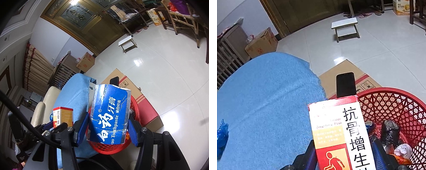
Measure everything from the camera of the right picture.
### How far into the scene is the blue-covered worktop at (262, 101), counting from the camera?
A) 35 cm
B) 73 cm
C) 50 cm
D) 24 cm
A) 35 cm

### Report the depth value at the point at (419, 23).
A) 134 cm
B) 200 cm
A) 134 cm

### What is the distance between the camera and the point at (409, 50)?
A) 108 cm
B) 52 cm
A) 108 cm

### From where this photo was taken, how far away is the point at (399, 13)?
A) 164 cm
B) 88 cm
A) 164 cm

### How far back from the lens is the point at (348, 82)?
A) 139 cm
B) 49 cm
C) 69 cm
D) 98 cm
B) 49 cm

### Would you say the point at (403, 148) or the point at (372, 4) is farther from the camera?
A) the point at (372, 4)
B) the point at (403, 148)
A) the point at (372, 4)

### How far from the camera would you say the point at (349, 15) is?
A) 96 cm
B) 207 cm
B) 207 cm

